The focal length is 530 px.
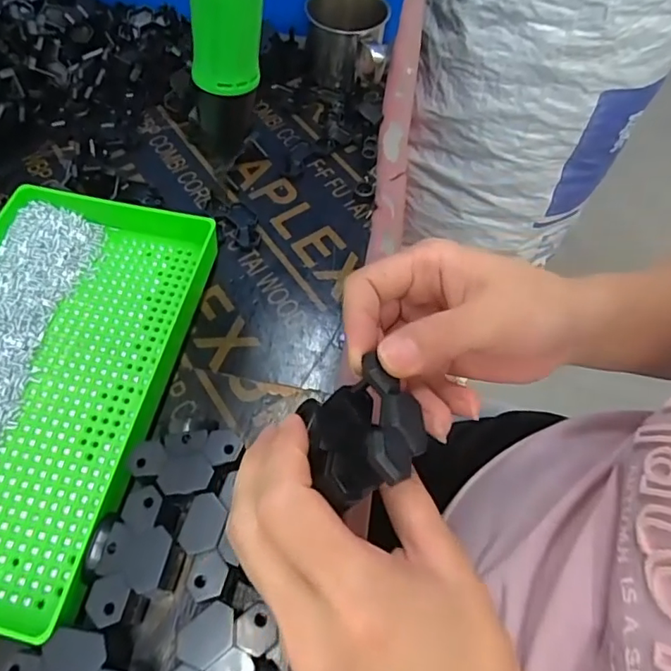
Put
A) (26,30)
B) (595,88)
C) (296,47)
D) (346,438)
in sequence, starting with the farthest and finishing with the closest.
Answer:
(595,88), (296,47), (26,30), (346,438)

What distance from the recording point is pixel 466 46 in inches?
26.18

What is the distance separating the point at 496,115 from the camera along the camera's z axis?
2.358 ft

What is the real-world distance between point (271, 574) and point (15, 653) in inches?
5.24

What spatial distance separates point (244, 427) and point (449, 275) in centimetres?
16.1

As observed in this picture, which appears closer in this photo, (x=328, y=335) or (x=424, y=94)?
(x=328, y=335)

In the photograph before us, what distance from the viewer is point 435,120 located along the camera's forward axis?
0.781 metres

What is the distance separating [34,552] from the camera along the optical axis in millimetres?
287

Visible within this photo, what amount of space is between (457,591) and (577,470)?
0.212 m

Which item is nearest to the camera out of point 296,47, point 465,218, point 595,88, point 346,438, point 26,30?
point 346,438

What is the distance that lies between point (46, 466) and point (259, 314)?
155mm

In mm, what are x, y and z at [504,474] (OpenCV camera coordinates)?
(123, 98, 421)

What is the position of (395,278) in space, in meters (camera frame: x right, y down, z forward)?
(0.027, -0.029, 0.249)

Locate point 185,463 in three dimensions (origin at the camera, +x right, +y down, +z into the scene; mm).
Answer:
(-79, 63, 284)

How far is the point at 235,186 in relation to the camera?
0.418 meters

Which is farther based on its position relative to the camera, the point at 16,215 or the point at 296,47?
the point at 296,47

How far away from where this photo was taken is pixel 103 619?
251 mm

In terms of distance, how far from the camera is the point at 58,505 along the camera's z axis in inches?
11.69

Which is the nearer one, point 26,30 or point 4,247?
point 4,247

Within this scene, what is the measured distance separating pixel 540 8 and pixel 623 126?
0.237 m

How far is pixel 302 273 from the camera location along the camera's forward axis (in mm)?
389

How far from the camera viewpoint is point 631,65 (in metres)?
0.650

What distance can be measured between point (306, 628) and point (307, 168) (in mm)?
338
